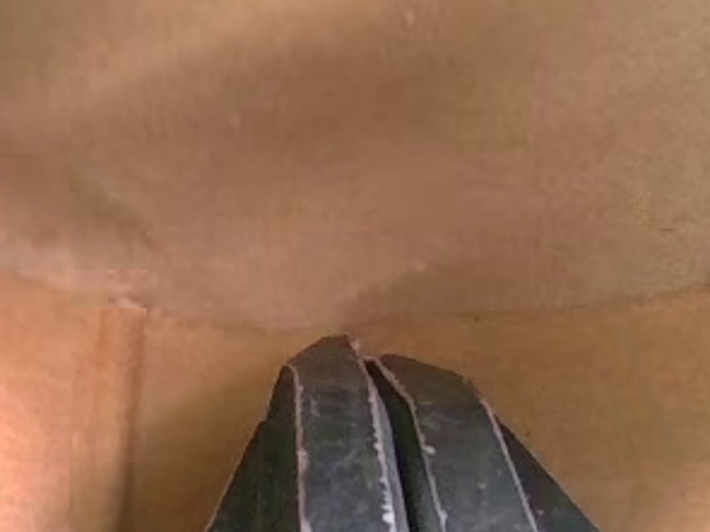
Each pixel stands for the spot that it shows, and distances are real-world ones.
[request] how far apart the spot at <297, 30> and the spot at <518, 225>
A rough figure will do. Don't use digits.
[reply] Three centimetres.
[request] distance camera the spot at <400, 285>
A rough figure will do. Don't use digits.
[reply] Eleven centimetres.
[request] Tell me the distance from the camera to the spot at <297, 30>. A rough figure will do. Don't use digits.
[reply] Ten centimetres.
